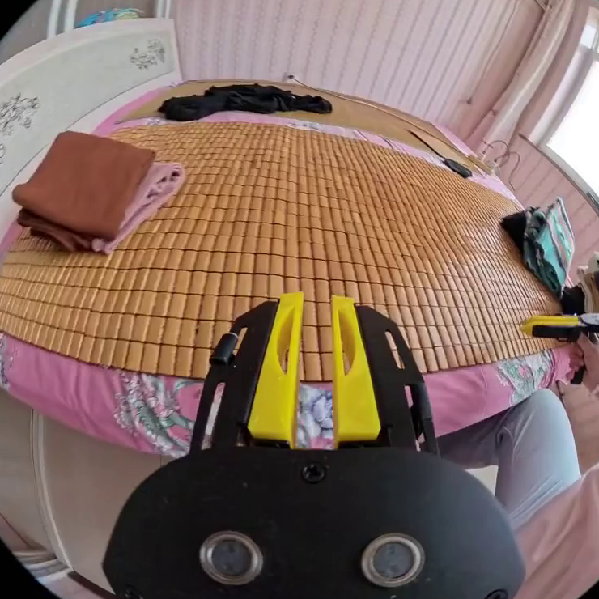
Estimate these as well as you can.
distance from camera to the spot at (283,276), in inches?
14.6 inches
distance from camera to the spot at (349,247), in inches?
17.1 inches
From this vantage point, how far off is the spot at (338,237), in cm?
44.2 centimetres
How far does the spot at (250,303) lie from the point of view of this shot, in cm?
33.6 centimetres
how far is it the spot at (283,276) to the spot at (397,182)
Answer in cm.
54.0 centimetres
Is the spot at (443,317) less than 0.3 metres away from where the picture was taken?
nope
